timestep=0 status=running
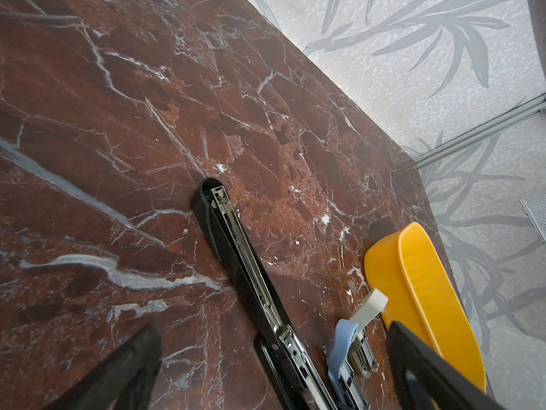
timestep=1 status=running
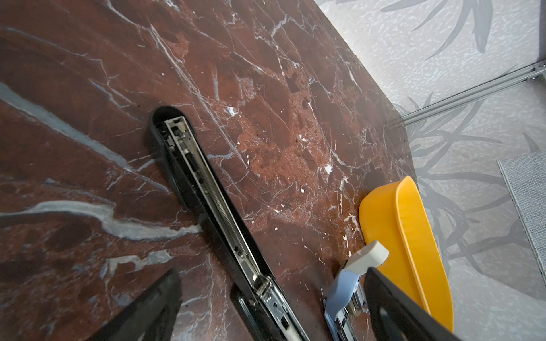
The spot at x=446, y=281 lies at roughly 365 mm from the camera.
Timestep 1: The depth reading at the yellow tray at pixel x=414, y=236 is 390 mm.
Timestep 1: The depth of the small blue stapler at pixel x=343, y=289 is 183 mm.
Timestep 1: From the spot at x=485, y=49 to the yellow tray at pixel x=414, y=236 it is 580 mm.
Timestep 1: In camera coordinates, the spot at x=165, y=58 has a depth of 164 mm.
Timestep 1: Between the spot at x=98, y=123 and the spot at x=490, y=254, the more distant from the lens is the spot at x=490, y=254.
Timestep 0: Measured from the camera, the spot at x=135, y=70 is 223 mm away.
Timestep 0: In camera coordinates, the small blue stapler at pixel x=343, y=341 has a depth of 212 mm.
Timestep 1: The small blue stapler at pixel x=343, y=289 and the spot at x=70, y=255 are 204 mm apart.
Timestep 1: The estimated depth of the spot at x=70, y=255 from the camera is 103 mm.
